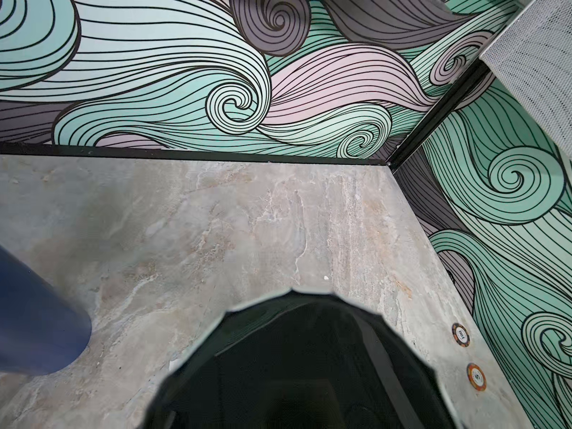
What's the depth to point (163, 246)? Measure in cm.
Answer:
37.1 centimeters.
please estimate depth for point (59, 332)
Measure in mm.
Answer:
230 millimeters.
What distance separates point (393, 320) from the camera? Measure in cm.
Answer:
42.8 centimeters.
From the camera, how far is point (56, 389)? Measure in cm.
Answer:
26.3 centimeters.
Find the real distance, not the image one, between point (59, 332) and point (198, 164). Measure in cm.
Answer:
30.5 centimeters.
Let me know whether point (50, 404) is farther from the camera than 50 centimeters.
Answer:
No.
